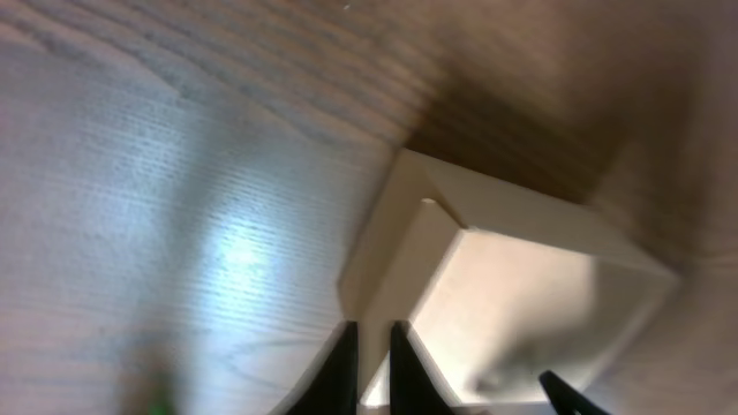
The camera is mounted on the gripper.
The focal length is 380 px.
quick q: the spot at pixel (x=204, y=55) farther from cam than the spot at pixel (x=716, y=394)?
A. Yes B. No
B
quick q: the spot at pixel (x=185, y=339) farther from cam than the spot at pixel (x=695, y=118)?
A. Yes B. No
B
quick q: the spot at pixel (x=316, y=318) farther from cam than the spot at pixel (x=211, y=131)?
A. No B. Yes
B
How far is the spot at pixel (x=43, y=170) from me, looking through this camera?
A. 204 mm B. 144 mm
A
